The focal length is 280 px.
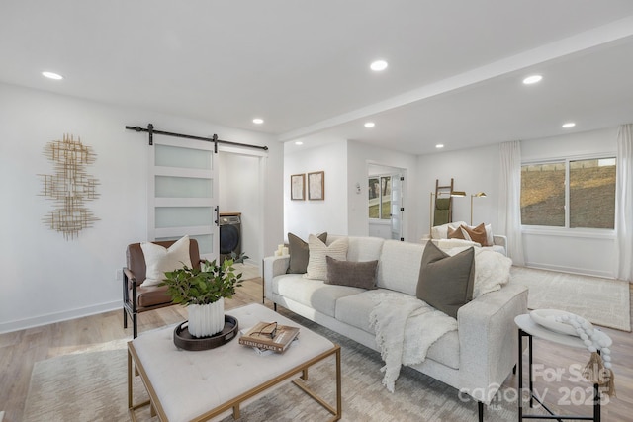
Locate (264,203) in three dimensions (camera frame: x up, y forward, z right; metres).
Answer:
(0.13, 4.72, -0.87)

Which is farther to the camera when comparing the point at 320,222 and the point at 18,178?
the point at 320,222

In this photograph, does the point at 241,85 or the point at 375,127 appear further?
the point at 375,127

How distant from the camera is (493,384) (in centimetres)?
154

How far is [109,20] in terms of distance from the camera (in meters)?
1.87

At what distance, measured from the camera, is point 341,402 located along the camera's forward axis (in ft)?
5.64

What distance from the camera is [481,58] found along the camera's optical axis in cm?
237

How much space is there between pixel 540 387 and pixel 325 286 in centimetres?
167

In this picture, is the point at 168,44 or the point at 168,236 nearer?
the point at 168,44

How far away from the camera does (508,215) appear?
5582mm

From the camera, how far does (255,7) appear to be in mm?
1771

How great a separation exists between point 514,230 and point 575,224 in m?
0.92

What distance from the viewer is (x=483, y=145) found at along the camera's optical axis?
6.02 metres

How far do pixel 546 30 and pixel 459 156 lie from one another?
476cm

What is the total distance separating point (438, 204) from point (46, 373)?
684 cm

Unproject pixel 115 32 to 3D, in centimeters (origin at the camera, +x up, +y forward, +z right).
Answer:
(127, 200, -143)

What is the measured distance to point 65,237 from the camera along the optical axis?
3.10 metres

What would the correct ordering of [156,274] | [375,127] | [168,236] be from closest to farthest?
[156,274] < [168,236] < [375,127]

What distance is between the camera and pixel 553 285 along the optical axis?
13.9ft

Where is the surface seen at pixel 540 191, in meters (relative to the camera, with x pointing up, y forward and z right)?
(0.38, 5.46, 4.33)

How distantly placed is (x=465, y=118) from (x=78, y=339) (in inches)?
206

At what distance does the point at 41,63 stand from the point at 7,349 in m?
2.49

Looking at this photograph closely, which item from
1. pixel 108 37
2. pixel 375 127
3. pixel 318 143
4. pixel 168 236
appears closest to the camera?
pixel 108 37
